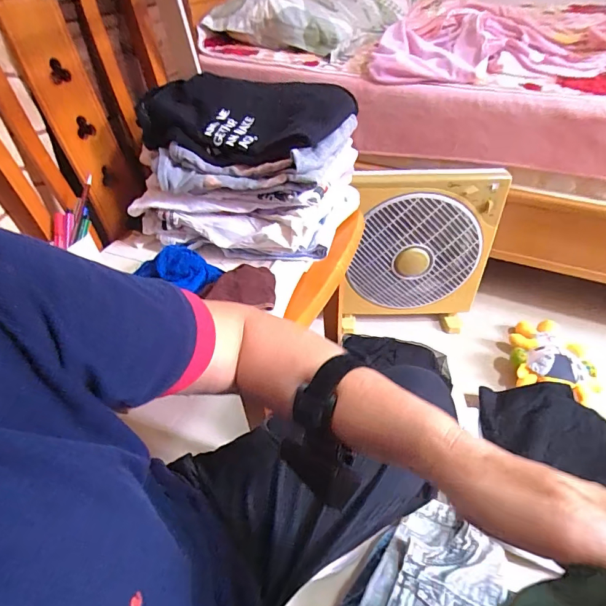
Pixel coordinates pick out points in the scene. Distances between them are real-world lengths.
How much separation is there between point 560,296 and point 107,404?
3.775ft

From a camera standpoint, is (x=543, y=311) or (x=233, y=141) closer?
(x=233, y=141)

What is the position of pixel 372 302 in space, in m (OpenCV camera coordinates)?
(0.180, -0.002, 1.057)

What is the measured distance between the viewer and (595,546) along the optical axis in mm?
172

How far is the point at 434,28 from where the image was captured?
3.743 feet

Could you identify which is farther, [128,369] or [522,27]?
[522,27]

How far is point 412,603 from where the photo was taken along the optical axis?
591 mm

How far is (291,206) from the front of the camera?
1.902 ft

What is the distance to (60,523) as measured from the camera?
0.211 m

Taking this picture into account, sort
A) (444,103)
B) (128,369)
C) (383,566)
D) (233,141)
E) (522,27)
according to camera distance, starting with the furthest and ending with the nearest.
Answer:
(522,27), (444,103), (383,566), (233,141), (128,369)

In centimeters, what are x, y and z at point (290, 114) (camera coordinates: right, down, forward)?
(-1.9, -28.3, 60.7)

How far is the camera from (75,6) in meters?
0.591

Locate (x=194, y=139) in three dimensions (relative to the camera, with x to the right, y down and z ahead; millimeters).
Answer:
(-155, -234, 580)

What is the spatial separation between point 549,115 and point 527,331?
49.7 centimetres

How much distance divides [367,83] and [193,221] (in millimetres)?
619

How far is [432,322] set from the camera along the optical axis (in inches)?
42.99

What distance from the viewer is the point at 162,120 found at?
1.905 feet

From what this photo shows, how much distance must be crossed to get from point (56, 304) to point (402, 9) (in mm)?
1707

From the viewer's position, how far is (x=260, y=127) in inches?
23.40

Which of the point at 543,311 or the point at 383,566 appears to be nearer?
the point at 383,566

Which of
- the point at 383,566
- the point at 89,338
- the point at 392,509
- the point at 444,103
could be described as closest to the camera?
the point at 89,338

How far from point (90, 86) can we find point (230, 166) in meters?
0.278

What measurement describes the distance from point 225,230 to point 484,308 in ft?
2.707
